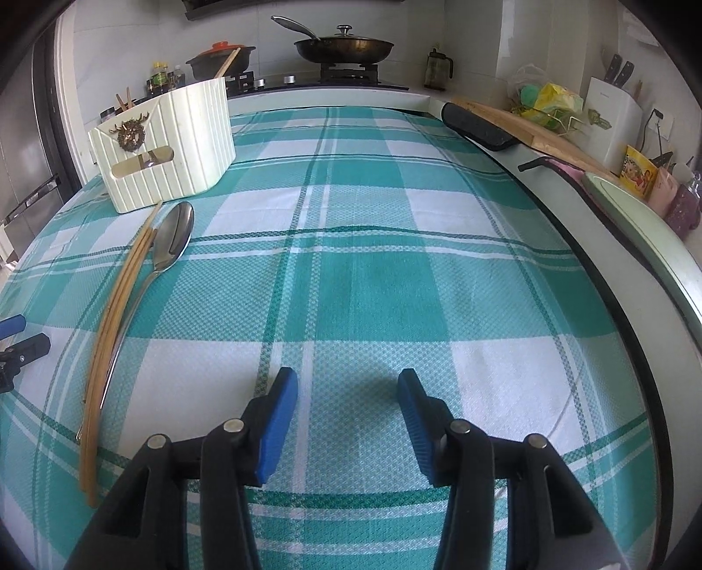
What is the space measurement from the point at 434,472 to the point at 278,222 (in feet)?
0.658

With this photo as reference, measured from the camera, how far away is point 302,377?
0.412ft

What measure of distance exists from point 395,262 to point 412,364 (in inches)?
2.91

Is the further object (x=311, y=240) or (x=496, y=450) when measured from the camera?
(x=311, y=240)

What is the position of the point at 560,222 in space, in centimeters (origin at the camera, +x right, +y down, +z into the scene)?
(23.1, -8.6, 21.2)

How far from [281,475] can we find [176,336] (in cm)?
9.9

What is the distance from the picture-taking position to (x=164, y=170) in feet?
0.701

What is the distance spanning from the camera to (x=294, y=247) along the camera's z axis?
186 mm

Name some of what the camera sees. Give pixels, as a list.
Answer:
- red-lidded pot [222,59]
- frying pan [345,46]
- cutting board [527,127]
- green tray [650,228]

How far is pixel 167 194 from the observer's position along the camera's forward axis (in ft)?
0.775

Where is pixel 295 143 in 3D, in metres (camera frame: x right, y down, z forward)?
(-0.075, -0.237, 0.344)

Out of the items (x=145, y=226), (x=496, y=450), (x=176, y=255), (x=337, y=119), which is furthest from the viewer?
(x=337, y=119)

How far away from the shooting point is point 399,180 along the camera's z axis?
0.260m

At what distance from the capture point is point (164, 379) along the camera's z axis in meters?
0.119

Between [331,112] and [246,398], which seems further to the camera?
[331,112]

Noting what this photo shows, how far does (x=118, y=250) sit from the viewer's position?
191mm

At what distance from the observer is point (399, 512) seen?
8.5 centimetres

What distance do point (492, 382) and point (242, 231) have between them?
0.203 meters
